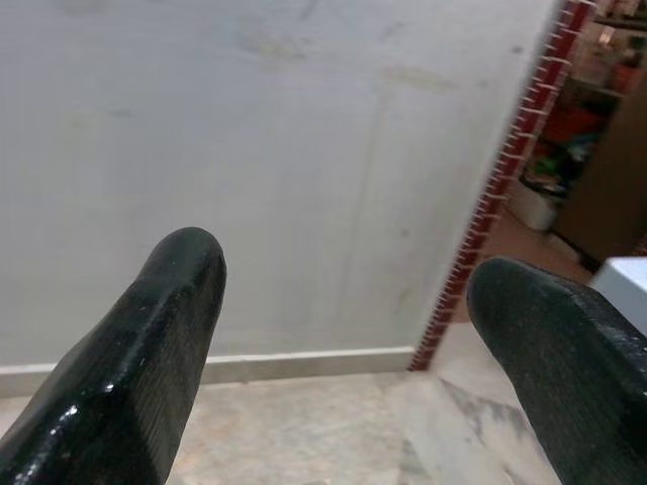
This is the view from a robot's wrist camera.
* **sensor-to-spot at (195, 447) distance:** 89.9 cm.
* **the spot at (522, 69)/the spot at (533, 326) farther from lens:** The spot at (522, 69).
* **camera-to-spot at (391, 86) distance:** 79.4 cm.
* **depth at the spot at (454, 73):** 80.9 cm.
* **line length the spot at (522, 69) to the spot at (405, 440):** 88.9 cm.
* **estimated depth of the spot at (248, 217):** 84.2 cm.
